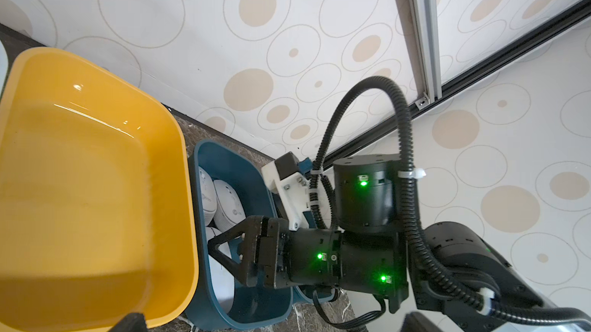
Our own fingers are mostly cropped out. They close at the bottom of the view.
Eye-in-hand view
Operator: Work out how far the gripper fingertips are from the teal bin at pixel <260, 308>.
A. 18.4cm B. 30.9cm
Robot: B
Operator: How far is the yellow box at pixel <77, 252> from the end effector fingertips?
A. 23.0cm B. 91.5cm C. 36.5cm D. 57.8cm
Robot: A
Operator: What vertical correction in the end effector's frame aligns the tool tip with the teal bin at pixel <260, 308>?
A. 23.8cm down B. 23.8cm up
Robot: A
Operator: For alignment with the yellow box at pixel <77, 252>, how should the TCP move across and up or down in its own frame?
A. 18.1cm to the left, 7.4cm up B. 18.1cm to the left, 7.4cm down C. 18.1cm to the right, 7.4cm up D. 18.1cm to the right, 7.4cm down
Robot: B
